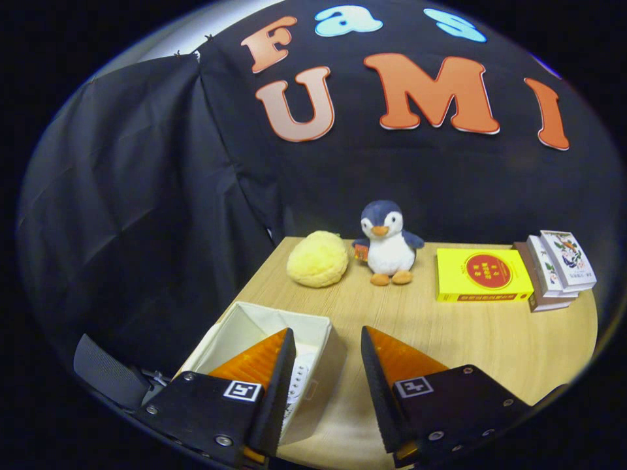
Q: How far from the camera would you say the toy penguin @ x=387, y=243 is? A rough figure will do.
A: Roughly 0.48 meters.
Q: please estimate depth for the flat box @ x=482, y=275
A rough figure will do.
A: Roughly 0.39 meters.
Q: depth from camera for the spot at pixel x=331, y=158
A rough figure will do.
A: Roughly 0.73 meters.
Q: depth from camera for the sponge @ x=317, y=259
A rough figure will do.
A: Roughly 0.51 meters.
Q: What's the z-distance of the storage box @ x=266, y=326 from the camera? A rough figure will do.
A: Roughly 0.37 meters.
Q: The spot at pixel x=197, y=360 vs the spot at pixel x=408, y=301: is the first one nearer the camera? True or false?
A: True.
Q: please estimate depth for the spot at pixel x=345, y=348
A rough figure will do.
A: Roughly 0.36 meters.
